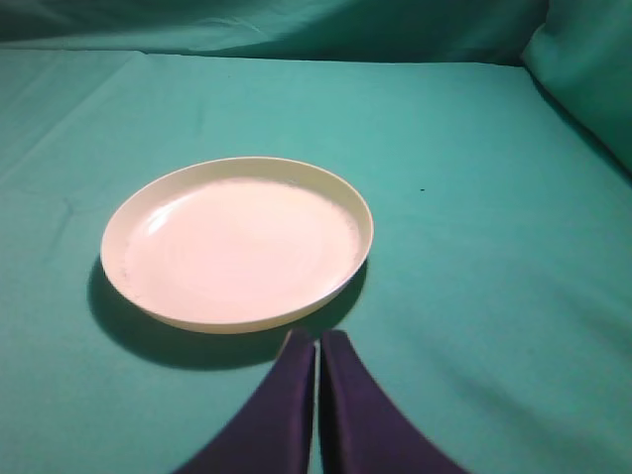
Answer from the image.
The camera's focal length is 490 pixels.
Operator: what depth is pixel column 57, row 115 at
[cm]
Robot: 52 centimeters
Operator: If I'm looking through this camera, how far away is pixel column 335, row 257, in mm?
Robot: 332 millimeters
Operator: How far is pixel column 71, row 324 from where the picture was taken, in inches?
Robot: 12 inches
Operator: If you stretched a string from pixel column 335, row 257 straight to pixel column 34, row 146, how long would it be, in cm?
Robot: 33 centimeters
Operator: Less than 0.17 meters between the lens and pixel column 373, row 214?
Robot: No
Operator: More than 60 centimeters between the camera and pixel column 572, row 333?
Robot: No
